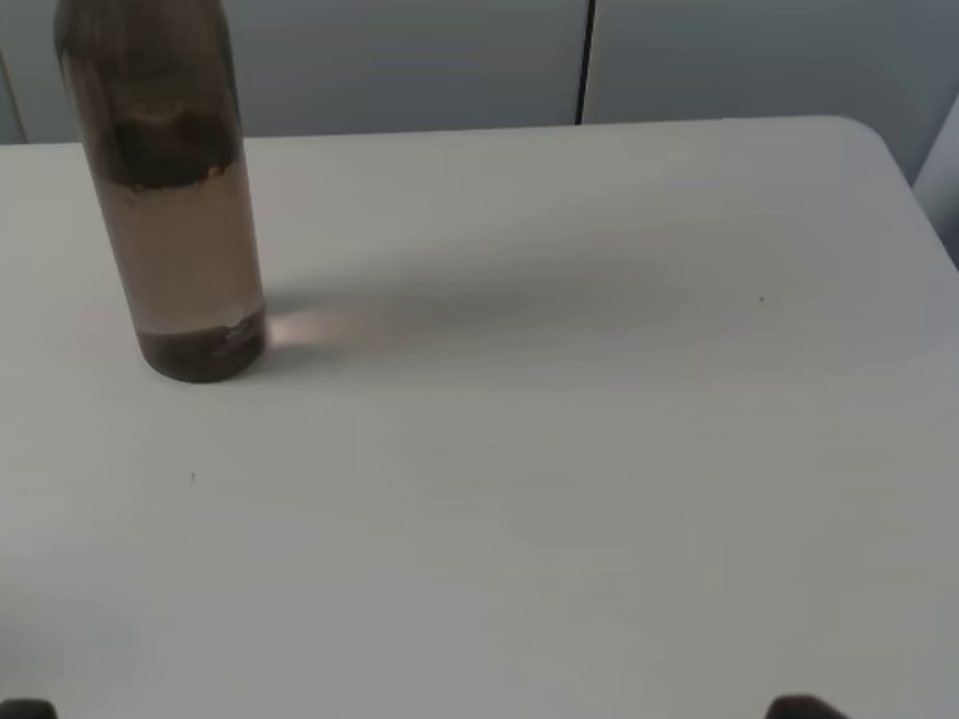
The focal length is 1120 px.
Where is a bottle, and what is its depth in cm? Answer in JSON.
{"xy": [170, 224], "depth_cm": 49.6}
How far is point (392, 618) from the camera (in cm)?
44.4
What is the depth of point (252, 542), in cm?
47.6
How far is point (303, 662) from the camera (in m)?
0.429
